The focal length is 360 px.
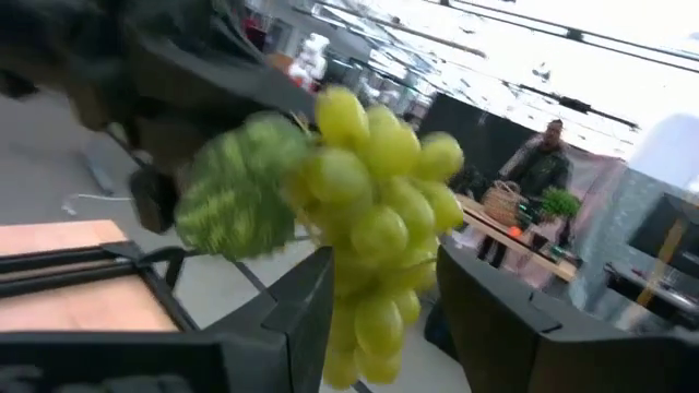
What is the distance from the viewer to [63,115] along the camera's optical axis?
3137 millimetres

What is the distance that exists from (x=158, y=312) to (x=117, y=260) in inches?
5.20

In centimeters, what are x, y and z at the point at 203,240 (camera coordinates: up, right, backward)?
(-1.3, -4.7, -11.3)

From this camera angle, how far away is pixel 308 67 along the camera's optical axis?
10.773 feet

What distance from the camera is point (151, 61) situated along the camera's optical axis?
120 millimetres

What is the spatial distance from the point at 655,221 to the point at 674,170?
0.941m

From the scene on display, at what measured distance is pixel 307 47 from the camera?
322.3 centimetres

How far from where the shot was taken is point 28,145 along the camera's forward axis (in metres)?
2.438

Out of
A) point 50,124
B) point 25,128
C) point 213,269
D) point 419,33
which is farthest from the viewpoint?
point 419,33

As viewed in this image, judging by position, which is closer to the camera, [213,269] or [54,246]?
[54,246]

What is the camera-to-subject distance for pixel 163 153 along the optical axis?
150 mm

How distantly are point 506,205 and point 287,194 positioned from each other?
8.669ft

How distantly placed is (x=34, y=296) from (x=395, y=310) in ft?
2.071

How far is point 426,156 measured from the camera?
0.127 metres

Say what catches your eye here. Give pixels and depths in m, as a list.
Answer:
- grapes (377, 211): 0.108 m

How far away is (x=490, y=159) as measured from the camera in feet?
11.458

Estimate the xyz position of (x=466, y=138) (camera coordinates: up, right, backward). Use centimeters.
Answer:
(62.7, 119.3, -362.8)

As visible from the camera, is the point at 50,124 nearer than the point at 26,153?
No
